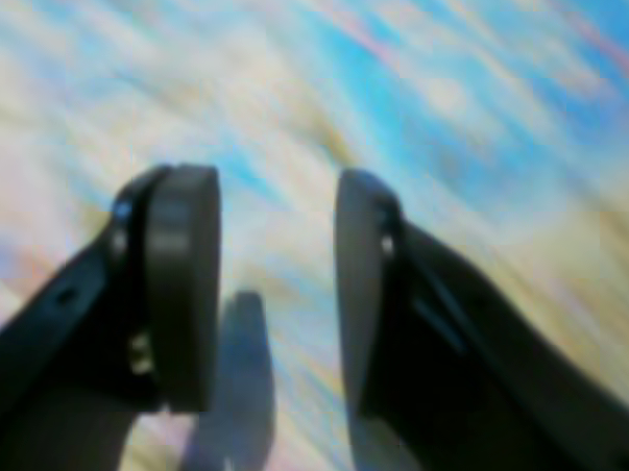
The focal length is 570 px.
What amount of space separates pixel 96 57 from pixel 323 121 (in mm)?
75

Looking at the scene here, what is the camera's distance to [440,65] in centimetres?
17.2

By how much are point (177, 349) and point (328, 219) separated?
0.268 feet

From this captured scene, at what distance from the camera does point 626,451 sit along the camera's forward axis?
57mm

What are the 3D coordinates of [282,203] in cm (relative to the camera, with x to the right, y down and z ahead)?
(-1.0, -0.9, 16.3)

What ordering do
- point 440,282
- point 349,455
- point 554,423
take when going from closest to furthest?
1. point 554,423
2. point 440,282
3. point 349,455

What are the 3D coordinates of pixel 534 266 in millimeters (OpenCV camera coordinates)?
(57, 8, 155)

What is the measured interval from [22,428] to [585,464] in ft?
0.187

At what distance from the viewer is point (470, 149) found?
165 mm

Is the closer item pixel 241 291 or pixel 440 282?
pixel 440 282

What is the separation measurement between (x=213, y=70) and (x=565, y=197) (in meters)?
0.107

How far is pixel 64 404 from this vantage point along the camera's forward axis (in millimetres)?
69

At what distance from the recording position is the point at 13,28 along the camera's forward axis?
0.180 metres

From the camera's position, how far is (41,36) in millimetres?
179

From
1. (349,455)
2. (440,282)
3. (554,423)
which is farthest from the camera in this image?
(349,455)

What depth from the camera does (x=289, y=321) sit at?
0.154 meters

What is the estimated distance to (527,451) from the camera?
0.061m

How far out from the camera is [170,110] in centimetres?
17.2

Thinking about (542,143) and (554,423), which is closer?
(554,423)

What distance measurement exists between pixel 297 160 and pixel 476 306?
0.097 meters

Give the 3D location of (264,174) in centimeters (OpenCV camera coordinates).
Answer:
(-1.5, -1.8, 16.6)

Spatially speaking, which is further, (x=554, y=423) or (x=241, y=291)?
(x=241, y=291)

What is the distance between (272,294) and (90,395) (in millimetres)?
82
